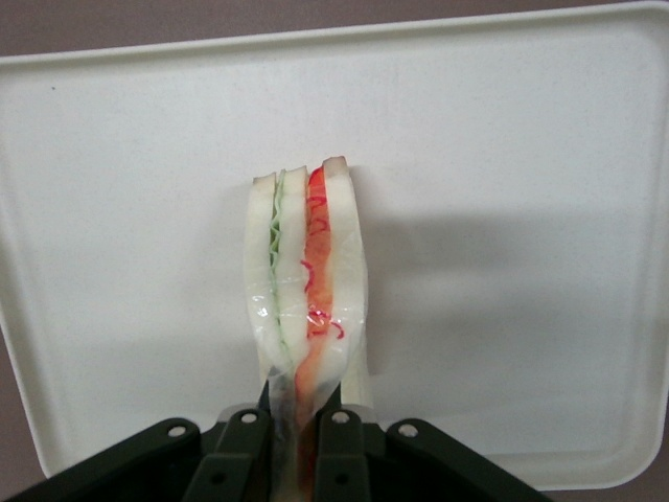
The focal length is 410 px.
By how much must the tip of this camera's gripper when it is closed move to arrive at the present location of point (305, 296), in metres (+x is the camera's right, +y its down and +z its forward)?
(0.001, -0.038, -0.016)

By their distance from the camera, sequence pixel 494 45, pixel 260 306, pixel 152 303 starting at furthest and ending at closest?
pixel 152 303 → pixel 494 45 → pixel 260 306

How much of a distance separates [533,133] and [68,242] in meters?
0.26

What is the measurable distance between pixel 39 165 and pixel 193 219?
8.8cm

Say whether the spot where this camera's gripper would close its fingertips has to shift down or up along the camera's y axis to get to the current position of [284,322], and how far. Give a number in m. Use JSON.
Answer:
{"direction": "up", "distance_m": 0.029}

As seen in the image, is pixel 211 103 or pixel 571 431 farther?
pixel 571 431

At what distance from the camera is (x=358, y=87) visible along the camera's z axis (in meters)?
0.21

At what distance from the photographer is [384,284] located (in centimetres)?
22.9

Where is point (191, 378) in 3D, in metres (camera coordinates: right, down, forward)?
(-0.089, 0.074, 0.248)

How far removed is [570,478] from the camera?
0.25 m

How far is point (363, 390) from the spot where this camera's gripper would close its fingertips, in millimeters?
26

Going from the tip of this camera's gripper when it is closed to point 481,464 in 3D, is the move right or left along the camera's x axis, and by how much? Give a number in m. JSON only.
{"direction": "right", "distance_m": 0.046}

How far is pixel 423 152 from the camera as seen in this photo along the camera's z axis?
212 mm

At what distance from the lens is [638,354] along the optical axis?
0.23 meters

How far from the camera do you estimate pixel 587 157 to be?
209mm

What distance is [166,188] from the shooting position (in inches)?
8.70

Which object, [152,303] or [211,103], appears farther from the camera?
[152,303]

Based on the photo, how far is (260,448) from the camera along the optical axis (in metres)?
0.10

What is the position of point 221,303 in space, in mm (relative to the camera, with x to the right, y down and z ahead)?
(-68, 28, 236)

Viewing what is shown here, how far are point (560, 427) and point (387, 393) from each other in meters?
0.11

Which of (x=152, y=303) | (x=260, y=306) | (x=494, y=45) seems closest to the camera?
(x=260, y=306)

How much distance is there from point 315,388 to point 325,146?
130 millimetres

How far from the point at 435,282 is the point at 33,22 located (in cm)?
24.9

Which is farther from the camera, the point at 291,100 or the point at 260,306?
the point at 291,100

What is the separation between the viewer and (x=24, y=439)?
0.869 ft

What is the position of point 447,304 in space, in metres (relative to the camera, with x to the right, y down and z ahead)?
(0.063, 0.027, 0.230)

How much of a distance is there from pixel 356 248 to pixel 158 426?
3.50 inches
